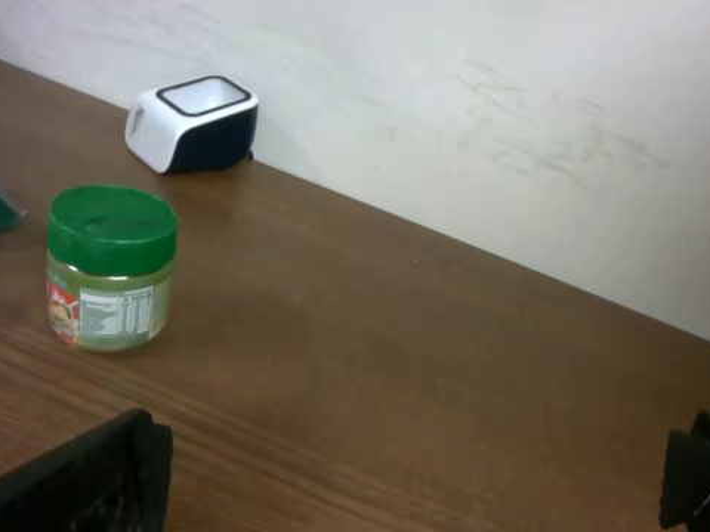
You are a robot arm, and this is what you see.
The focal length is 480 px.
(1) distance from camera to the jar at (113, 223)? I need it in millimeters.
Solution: 266mm
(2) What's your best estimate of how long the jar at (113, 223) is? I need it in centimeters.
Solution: 10cm
